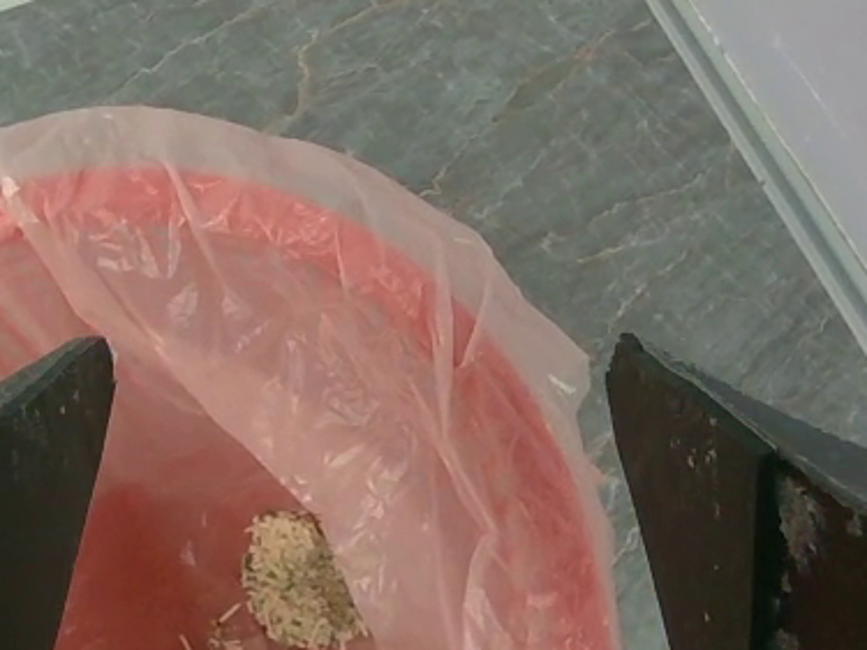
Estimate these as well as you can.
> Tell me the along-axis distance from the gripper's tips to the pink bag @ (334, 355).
About 0.067 m.
